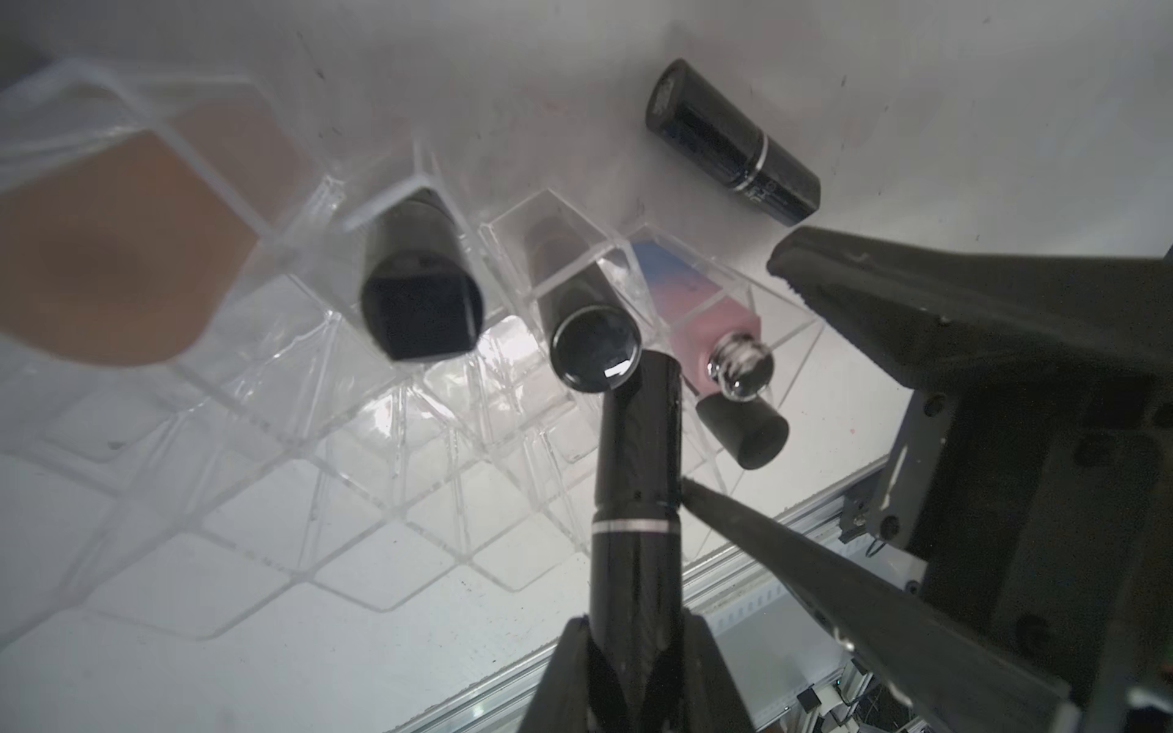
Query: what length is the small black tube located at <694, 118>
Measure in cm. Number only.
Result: 7.7
